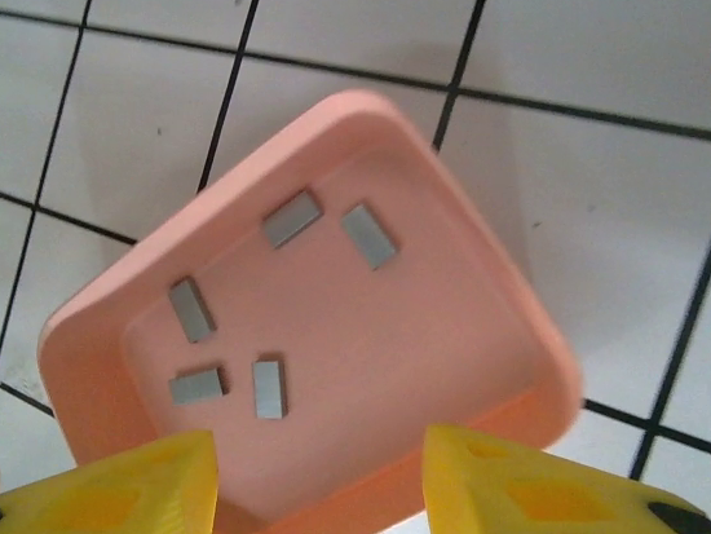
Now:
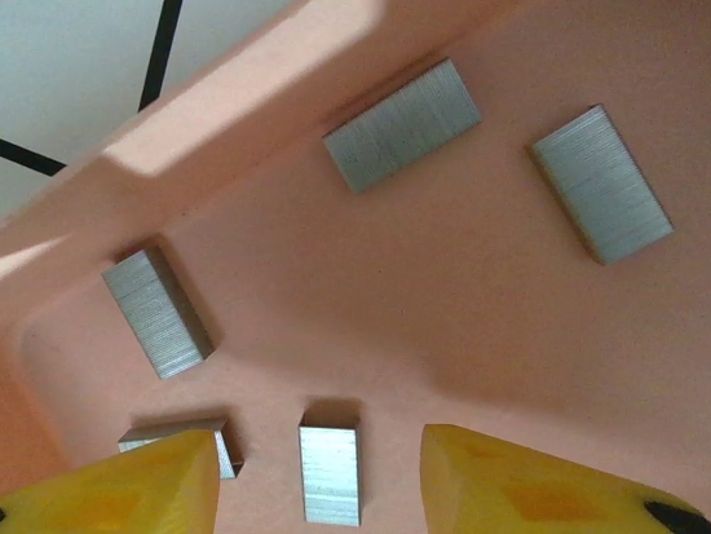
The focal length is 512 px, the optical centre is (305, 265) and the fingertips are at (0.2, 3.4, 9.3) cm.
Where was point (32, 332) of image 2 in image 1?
[133, 329]
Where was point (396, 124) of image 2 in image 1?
[288, 217]
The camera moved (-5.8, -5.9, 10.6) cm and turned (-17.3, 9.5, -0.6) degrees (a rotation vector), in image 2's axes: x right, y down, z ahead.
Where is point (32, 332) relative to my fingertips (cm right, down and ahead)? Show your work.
In image 1: (133, 329)
Lens distortion: small
Without the rotation = (133, 329) rotated by (17.3, -9.5, 0.6) degrees = (29, 169)
Parallax in y = 169 - 332 = -163 px
Pixels from centre = 169 - 265 = -96 px
Depth = (focal length * move down - pixels from centre * move ahead) / parallax = (512 * (-5.9) - (-96) * 10.6) / (-163) = (-3020.8 - (-1017.6)) / (-163) = -2003.2 / (-163) = 12.3 cm
Right of the camera = (x - centre x) * depth / focal length = (32 - 305) * 12.3 / 512 = -6.6 cm
Down from the camera = (y - centre y) * depth / focal length = (332 - 265) * 12.3 / 512 = 1.6 cm
From the fingertips = (right, down, depth) - fingertips = (-6.6, 1.6, 12.3) - (0.2, 3.4, 9.3) = (-6.8, -1.8, 3.0) cm
Would closing now pinch that exact spot? no
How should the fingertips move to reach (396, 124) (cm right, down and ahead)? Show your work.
In image 1: (288, 217)
Lens distortion: small
Without the rotation = (288, 217) rotated by (17.3, -9.5, 0.6) degrees = (198, 47)
Parallax in x = 198 - 396 = -198 px
Pixels from centre = 198 - 305 = -107 px
Depth = (focal length * move right - pixels from centre * move ahead) / parallax = (512 * (-5.8) - (-107) * 10.6) / (-198) = (-2969.6 - (-1134.2)) / (-198) = -1835.4 / (-198) = 9.3 cm
Right of the camera = (x - centre x) * depth / focal length = (396 - 305) * 9.3 / 512 = 1.7 cm
Down from the camera = (y - centre y) * depth / focal length = (124 - 265) * 9.3 / 512 = -2.6 cm
From the fingertips = (right, down, depth) - fingertips = (1.7, -2.6, 9.3) - (0.2, 3.4, 9.3) = (1.5, -6.0, 0.0) cm
Would closing now pinch that exact spot? no
